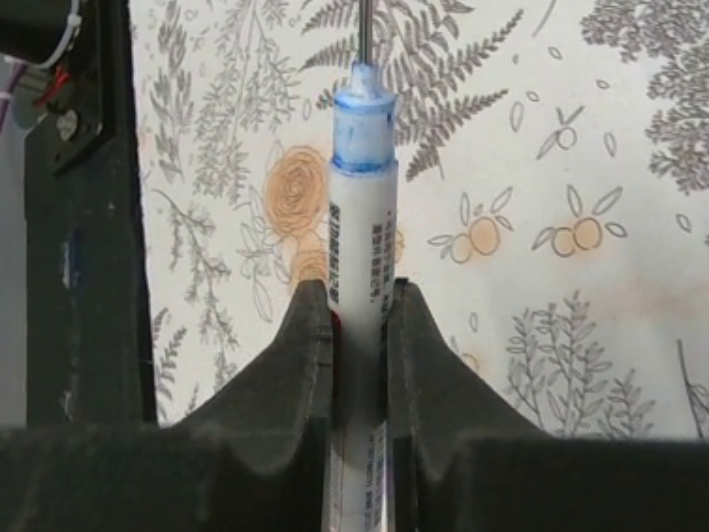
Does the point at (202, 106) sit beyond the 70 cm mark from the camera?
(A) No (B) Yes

A

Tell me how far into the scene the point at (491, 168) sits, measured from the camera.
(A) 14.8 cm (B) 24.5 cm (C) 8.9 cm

B

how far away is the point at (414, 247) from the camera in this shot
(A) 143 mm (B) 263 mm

B

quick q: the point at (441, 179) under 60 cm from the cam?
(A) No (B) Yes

B

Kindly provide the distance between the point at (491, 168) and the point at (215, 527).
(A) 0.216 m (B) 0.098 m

A

